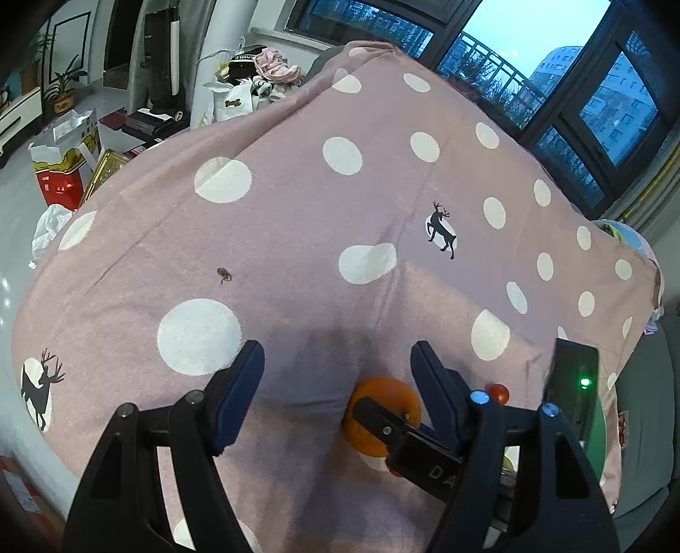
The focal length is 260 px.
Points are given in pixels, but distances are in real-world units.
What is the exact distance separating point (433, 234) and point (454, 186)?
144 millimetres

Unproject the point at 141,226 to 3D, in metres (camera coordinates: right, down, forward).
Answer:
(-0.192, -0.050, 0.194)

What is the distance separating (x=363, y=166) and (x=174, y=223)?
0.28 meters

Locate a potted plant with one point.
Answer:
(64, 92)

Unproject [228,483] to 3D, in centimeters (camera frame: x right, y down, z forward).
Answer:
(-7.0, 12.9, 11.5)

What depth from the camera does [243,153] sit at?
0.923 ft

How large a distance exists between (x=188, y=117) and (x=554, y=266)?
150.7cm

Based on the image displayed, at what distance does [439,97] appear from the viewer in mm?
446

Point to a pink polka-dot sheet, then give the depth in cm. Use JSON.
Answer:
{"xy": [298, 238], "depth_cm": 27.2}

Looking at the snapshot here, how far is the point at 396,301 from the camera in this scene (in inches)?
9.86

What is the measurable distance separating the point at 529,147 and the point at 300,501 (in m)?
1.39

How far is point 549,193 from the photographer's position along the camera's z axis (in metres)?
0.47

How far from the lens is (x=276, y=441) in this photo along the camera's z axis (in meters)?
0.14

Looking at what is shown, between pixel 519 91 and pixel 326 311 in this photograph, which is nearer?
pixel 326 311

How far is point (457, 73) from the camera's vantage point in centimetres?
81.3

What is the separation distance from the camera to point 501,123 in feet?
2.94

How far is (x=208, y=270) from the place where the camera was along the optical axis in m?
0.21

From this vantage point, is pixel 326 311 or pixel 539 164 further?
pixel 539 164

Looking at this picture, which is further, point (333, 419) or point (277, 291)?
point (277, 291)
